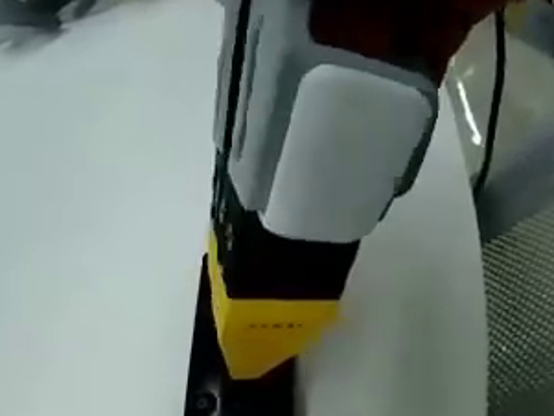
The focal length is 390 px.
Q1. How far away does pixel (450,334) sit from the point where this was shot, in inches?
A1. Around 6.0 inches.

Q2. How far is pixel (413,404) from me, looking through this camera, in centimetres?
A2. Looks like 13.1 centimetres.

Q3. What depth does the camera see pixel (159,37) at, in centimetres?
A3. Depth: 36.3 centimetres.

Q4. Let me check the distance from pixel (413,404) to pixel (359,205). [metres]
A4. Estimated: 0.108 metres.

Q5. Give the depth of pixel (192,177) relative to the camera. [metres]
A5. It's roughly 0.208 metres from the lens.

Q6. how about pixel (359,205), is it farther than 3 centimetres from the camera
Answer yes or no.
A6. yes

